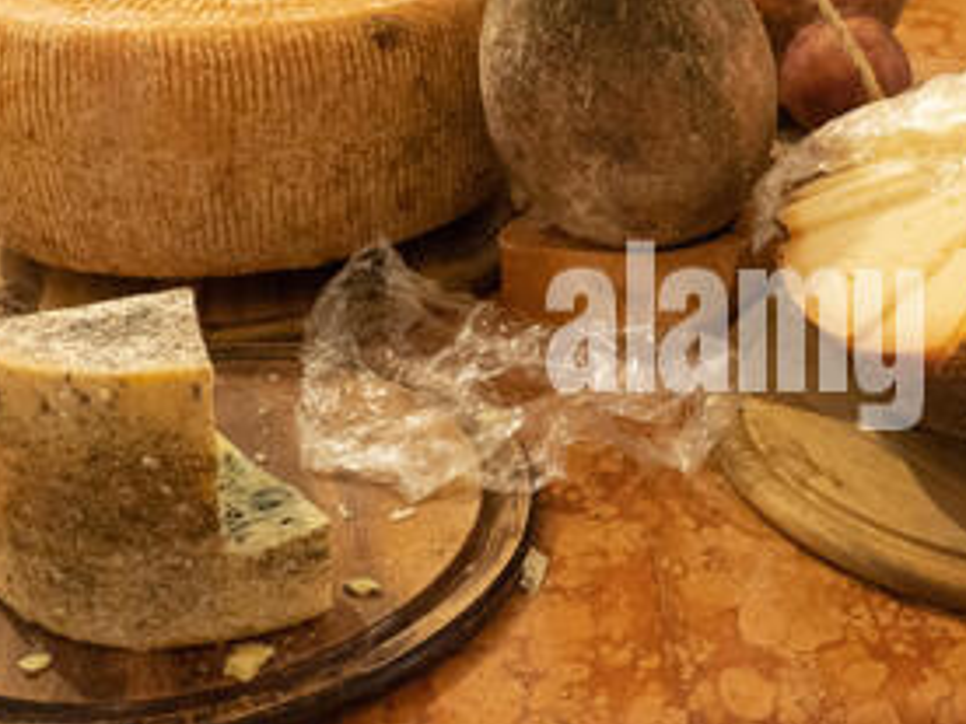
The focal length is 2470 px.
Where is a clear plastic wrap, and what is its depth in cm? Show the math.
Position in the image: (463, 393)
Edges: (302, 358), (715, 442)
Span in the image = √((715 − 302)² + (442 − 358)²) = 421 px
Physical span ≈ 19.5 cm
Distance from the camera = focal length × physical span / span in the image = 2470 × 19.5 / 421 = 114.4 cm
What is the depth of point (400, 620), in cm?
98.6
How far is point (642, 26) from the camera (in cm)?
112.7
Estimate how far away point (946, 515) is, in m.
1.048
